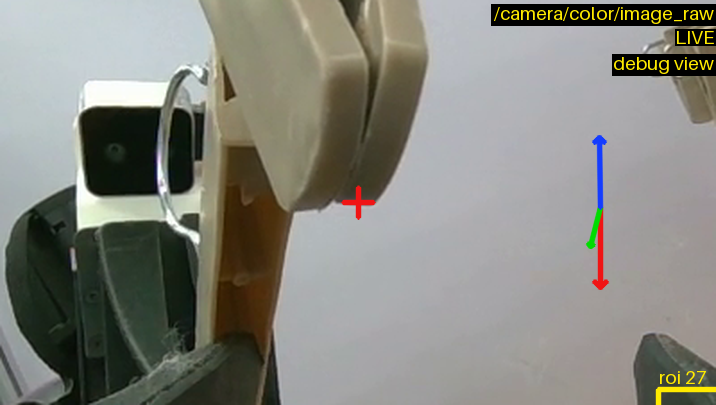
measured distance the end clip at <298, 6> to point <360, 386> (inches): 27.0
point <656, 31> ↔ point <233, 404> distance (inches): 24.4
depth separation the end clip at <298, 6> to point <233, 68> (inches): 0.8
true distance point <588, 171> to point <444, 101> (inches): 5.7
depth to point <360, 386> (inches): 29.4
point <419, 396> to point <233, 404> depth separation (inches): 23.6
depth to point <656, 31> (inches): 25.8
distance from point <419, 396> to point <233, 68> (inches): 26.0
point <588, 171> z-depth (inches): 26.8
